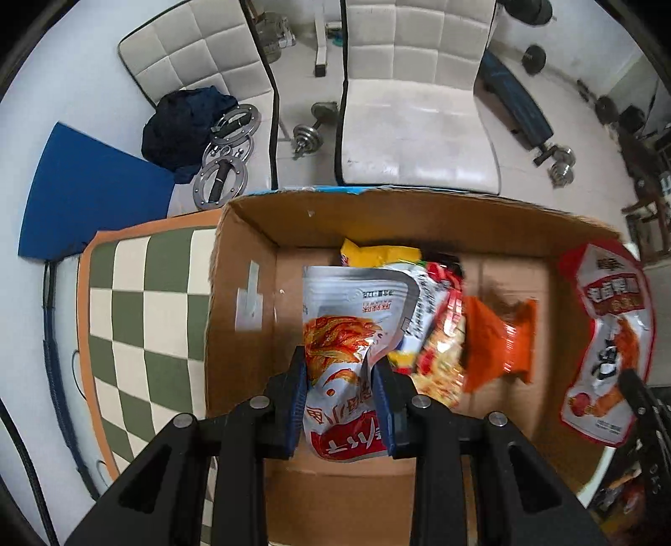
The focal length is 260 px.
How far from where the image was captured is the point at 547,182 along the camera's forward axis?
3.066ft

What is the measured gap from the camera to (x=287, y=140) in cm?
102.1

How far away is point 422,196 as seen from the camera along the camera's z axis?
0.437 ft

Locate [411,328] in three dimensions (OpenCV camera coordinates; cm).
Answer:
(5.6, 3.2, 18.9)

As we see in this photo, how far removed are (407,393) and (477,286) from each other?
0.179 metres

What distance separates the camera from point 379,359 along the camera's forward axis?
0.384ft

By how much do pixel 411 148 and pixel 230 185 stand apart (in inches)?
18.22

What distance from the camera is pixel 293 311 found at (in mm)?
239

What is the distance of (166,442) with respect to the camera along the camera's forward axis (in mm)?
56

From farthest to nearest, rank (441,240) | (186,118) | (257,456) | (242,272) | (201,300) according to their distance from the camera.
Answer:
(186,118) > (201,300) > (441,240) > (242,272) > (257,456)

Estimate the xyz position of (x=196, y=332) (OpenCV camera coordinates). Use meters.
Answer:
(-0.156, 0.052, 0.252)

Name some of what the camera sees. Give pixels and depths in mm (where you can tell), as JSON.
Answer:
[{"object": "blue mat", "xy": [88, 193]}, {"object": "red pouch", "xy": [604, 336]}, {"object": "open cardboard box", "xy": [248, 256], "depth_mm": 181}]

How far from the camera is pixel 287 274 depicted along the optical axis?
0.789ft

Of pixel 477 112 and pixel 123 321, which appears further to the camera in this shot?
pixel 477 112

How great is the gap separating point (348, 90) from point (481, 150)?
1.332 feet

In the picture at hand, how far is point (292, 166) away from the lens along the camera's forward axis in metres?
1.012

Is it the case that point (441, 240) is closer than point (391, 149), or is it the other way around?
point (441, 240)

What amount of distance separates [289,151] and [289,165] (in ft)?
0.239
